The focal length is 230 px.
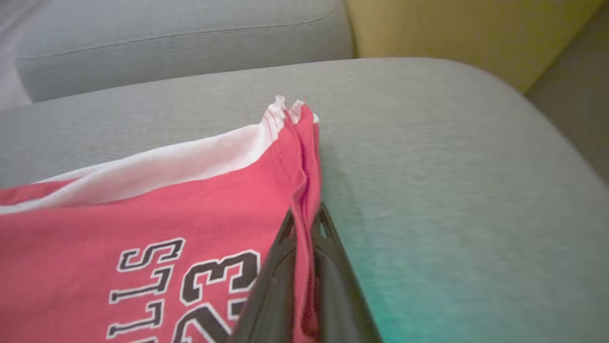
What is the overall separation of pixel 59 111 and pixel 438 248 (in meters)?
0.33

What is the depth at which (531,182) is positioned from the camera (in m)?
0.15

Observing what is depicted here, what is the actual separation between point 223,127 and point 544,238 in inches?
8.57

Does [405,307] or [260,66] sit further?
[260,66]

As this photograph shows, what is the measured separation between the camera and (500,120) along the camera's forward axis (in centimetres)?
18.0

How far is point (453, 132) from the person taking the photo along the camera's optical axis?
0.17 m

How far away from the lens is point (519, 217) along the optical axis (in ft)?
0.44

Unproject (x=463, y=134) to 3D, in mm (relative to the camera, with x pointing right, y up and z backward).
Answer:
(117, 41, -170)

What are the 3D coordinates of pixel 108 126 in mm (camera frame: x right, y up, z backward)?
(-163, 53, -190)

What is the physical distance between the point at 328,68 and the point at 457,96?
0.12m

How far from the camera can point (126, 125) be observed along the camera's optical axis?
0.19 meters

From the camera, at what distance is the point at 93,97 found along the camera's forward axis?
8.83 inches

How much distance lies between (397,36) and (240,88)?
24.6 centimetres

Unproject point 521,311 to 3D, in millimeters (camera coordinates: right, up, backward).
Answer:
(104, -58, -107)

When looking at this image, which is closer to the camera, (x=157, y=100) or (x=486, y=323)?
(x=486, y=323)

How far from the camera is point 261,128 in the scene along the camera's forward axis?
0.520 ft

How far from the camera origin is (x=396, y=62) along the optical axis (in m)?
0.23

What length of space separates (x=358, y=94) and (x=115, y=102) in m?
0.22

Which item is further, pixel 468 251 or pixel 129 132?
pixel 129 132

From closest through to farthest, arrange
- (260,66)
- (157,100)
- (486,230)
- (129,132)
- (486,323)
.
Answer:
1. (486,323)
2. (486,230)
3. (129,132)
4. (157,100)
5. (260,66)

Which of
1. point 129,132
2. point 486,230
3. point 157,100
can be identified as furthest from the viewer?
point 157,100

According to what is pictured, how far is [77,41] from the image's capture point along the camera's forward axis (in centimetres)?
31.7

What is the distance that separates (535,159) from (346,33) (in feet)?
1.04
